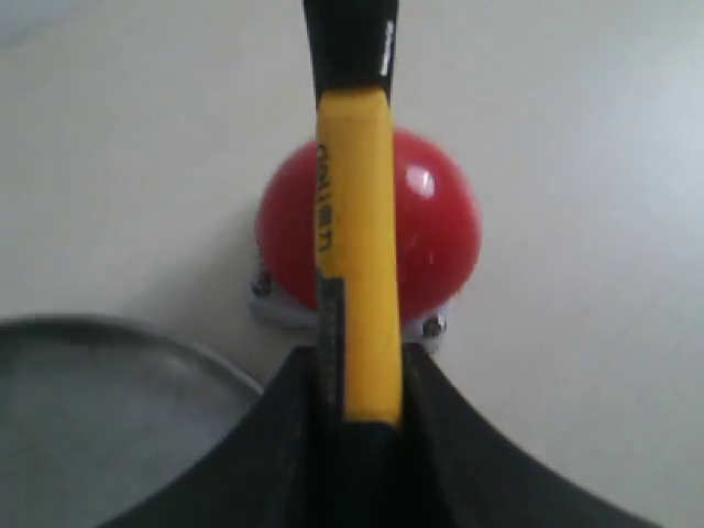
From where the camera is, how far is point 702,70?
0.303 metres

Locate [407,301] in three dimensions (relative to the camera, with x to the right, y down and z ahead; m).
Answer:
(0.020, 0.022, 0.191)

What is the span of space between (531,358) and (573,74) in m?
0.167

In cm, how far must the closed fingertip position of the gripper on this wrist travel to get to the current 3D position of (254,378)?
11.1

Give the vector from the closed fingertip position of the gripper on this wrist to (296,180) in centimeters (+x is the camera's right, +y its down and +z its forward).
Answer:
(-2.0, -5.2, 6.5)

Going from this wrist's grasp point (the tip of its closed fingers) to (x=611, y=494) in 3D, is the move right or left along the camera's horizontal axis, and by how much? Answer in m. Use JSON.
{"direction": "right", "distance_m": 0.095}

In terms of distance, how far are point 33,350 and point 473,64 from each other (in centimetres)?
25.8

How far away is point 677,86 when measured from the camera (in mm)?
298

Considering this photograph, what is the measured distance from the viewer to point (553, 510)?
0.060 meters

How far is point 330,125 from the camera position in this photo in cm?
8.8

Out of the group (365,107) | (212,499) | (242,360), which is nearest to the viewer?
(212,499)

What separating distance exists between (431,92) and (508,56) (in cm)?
5.3

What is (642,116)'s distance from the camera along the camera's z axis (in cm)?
28.8

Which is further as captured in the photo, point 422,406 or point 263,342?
point 263,342

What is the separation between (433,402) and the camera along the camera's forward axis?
84 mm

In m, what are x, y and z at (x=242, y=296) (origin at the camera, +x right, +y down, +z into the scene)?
(-0.048, 0.025, 0.240)

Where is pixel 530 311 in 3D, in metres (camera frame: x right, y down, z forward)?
(0.078, 0.031, 0.236)

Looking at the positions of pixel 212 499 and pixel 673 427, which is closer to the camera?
pixel 212 499

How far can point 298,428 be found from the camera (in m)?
0.078

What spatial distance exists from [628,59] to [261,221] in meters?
0.241

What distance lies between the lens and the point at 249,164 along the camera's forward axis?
275 mm

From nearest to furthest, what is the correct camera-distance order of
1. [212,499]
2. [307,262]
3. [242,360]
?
[212,499], [307,262], [242,360]

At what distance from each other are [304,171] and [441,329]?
0.088 m

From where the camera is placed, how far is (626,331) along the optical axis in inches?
9.13

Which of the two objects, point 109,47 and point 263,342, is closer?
point 263,342

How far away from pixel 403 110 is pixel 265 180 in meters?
0.083

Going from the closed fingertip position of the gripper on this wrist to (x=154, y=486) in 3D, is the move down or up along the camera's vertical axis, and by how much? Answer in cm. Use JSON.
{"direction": "down", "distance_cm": 5.9}
